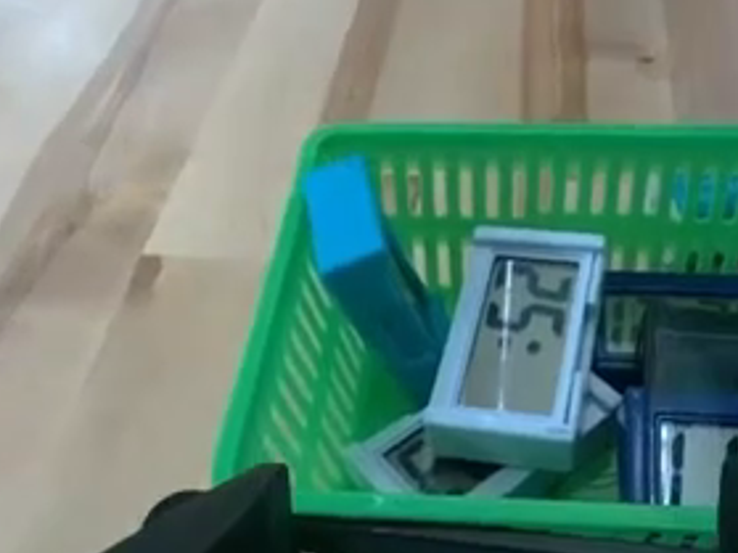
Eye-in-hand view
### Estimate the camera's range to point 144,265. Reply in plain English.
Looks like 11.2 inches.

### Taking depth into account, what's the distance between point 17,120 and point 239,91? Reply in plain English.
Roughly 3.4 inches in a straight line.

### What depth would a depth sensor at the camera report for point 17,120? Reply in plain English.
Roughly 13.8 inches.

### From the camera's point of view, is point 85,17 more than 10 inches away? (Y/N)
Y

### Please compare point 239,91 and point 165,220 and say which is nearer to the camera. Reply in plain English.
Point 165,220 is the nearer one.

### Please give distance of point 78,496 from point 51,514. Reply in plain English.
That's roughly 0.3 inches.

